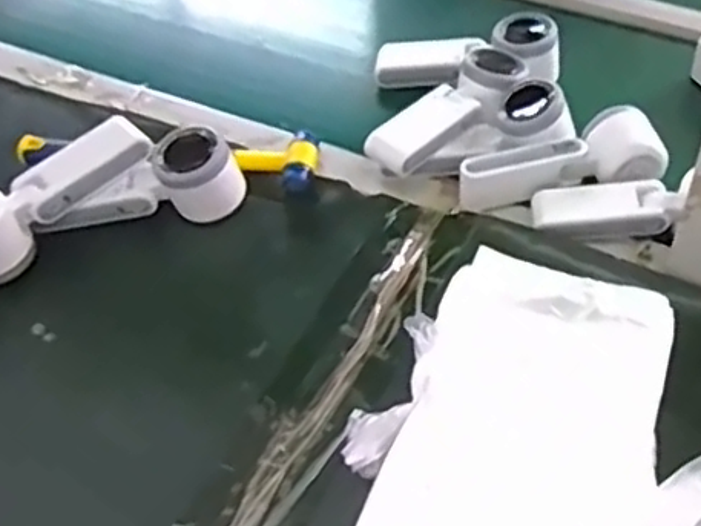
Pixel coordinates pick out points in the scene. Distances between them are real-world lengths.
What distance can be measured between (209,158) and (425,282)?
0.189m

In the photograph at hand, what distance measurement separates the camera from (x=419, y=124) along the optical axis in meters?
0.730

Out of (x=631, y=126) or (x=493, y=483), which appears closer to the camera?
(x=493, y=483)

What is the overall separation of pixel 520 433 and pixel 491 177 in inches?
9.84

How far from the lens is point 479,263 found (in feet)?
1.892

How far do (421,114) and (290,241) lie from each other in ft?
0.501

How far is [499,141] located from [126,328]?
0.333 meters

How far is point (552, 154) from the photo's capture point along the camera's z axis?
2.269 feet

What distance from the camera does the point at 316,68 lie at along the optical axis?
91.30 inches

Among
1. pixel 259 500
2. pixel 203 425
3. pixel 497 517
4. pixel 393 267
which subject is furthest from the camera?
pixel 393 267

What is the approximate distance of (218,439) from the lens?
59.1 cm

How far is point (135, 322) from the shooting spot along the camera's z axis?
66.2 centimetres

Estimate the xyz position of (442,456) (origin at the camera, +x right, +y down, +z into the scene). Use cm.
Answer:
(5.5, 11.4, 50.0)

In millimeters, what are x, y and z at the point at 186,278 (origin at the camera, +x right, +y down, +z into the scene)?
(-122, 13, 686)

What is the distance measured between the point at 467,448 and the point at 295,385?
0.501ft

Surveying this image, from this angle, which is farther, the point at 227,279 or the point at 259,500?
the point at 227,279

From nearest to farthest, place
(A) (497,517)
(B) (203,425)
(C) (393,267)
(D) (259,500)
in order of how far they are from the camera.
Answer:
(A) (497,517) < (D) (259,500) < (B) (203,425) < (C) (393,267)

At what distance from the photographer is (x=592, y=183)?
0.698 metres

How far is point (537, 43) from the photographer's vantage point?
2.544ft

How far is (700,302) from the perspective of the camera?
1.985 ft

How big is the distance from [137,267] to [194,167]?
0.296ft

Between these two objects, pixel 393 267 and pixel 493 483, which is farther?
pixel 393 267

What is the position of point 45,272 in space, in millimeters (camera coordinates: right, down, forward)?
(-229, 9, 698)
